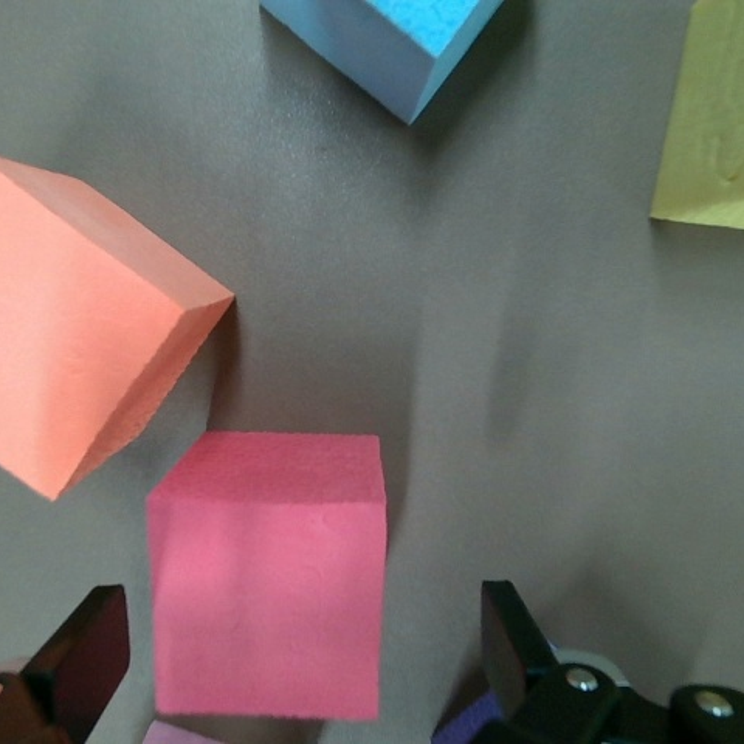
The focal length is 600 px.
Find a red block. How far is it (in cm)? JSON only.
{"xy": [267, 523], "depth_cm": 14.3}
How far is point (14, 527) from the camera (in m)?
0.21
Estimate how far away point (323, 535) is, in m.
0.14
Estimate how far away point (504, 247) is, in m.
0.19
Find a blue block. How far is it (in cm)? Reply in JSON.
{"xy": [397, 47], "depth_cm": 13.8}
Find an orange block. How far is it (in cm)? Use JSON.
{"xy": [36, 318], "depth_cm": 13.9}
